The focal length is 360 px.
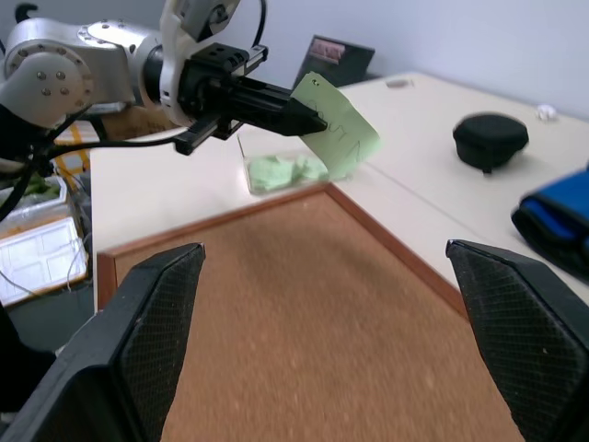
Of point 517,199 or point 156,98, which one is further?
point 517,199

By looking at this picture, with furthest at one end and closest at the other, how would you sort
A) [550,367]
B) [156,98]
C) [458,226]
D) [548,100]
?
[548,100] → [458,226] → [156,98] → [550,367]

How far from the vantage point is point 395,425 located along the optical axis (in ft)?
0.76

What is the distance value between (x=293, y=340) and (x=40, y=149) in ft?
0.85

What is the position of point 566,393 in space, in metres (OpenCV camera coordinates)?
(0.046, 0.028, 0.059)

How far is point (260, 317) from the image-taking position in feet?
1.02

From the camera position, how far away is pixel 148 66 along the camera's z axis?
27.3 centimetres

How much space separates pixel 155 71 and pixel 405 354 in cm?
28.4

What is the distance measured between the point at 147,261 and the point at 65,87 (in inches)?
9.95

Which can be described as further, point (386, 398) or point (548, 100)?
point (548, 100)

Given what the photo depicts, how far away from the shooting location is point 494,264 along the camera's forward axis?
0.266 feet

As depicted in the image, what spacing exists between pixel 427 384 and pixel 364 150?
17.7 cm

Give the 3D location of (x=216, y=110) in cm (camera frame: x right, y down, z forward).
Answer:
(-5.5, -8.4, 27.6)

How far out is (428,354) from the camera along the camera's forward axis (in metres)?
0.27

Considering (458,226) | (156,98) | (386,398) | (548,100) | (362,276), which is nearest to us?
(386,398)

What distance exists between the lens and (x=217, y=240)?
40.4 cm

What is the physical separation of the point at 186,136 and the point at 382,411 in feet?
0.74

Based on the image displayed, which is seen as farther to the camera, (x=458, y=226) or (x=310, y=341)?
(x=458, y=226)

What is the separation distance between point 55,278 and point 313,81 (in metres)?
1.49

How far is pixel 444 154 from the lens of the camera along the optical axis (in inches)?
22.16

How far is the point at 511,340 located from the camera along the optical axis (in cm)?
7.3

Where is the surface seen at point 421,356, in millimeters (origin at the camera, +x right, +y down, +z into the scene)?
(99, 101, 269)

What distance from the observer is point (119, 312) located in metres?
0.06
